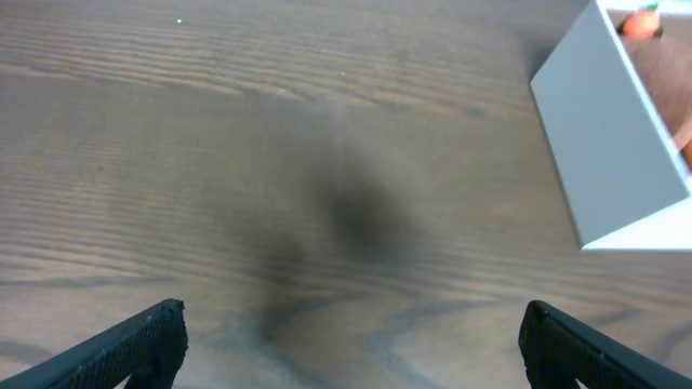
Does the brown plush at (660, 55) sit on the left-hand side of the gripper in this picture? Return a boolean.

False

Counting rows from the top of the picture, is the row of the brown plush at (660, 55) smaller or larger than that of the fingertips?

Smaller.

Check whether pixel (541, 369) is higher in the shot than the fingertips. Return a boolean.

False.

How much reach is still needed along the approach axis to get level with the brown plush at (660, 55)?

Approximately 21.4 centimeters.

